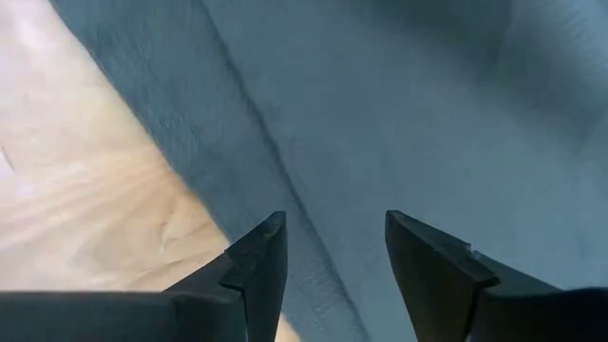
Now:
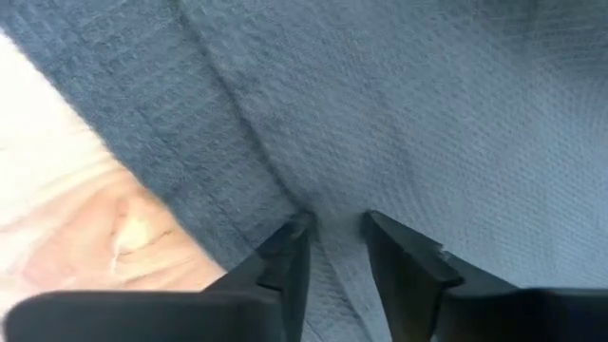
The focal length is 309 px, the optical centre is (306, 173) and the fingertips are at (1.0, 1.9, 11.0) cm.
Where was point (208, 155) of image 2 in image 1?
[242, 167]
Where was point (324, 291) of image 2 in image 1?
[321, 280]
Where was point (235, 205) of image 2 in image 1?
[257, 206]
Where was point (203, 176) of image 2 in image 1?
[237, 184]
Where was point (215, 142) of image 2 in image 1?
[247, 156]
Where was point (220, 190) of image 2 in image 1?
[248, 195]
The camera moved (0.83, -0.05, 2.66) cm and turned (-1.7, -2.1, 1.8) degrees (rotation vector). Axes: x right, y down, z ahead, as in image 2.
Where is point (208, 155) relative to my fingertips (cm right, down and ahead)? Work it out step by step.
In image 1: (242, 167)
Lens distortion: small
Without the rotation = (242, 167) rotated by (1.7, 2.1, -1.8) degrees = (253, 160)
Parallax in x = 253 − 208 = 45 px
Pixels from centre = 253 − 306 = -53 px
Depth = (focal length × move right − pixels from centre × move ahead) ÷ parallax = (309 × 0.83 − (-53) × 2.66) ÷ 45 = (256.47 − (-140.98)) ÷ 45 = 397.45 ÷ 45 = 8.8 cm
Right of the camera = (x − centre x) × depth ÷ focal length = (208 − 306) × 8.8 ÷ 309 = -2.8 cm
Down from the camera = (y − centre y) × depth ÷ focal length = (155 − 173) × 8.8 ÷ 309 = -0.5 cm
Offset = (right, down, depth) − fingertips = (-2.8, -0.5, 8.8) − (1.0, 1.9, 11.0) = (-3.8, -2.4, -2.2) cm
Between the fingers? no
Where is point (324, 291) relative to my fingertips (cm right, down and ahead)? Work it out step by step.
In image 1: (321, 280)
Lens distortion: small
Without the rotation = (321, 280) rotated by (1.7, 2.1, -1.8) degrees = (335, 269)
Parallax in y = 269 − 291 = -22 px
Pixels from centre = 269 − 173 = 96 px
Depth = (focal length × move down − pixels from centre × move ahead) ÷ parallax = (309 × (-0.05) − 96 × 2.66) ÷ (-22) = (-15.45 − 255.36) ÷ (-22) = -270.81 ÷ (-22) = 12.3 cm
Right of the camera = (x − centre x) × depth ÷ focal length = (324 − 306) × 12.3 ÷ 309 = 0.7 cm
Down from the camera = (y − centre y) × depth ÷ focal length = (291 − 173) × 12.3 ÷ 309 = 4.7 cm
Offset = (right, down, depth) − fingertips = (0.7, 4.7, 12.3) − (1.0, 1.9, 11.0) = (-0.3, 2.8, 1.3) cm
Between the fingers? no
